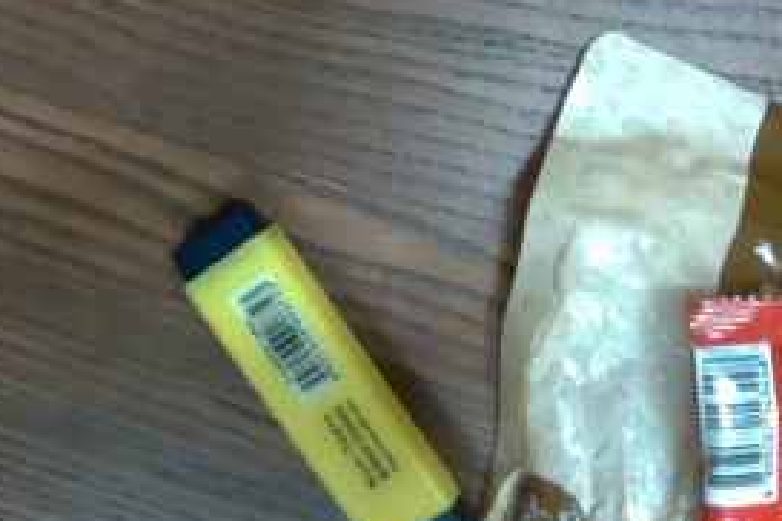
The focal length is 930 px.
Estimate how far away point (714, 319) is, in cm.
18.6
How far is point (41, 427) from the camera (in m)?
0.226
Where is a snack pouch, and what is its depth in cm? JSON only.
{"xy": [708, 196], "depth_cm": 20.2}
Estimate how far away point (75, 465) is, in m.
0.228
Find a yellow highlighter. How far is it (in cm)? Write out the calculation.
Pixel: (256, 296)
Opposite edges: (307, 463), (397, 401)
Size in pixels = sqrt((397 - 307)^2 + (463 - 401)^2) = 109 px
Real size ≈ 2.4 cm
Distance = focal length * real size / size in pixels = 930 * 2.4 / 109 = 20.5 cm
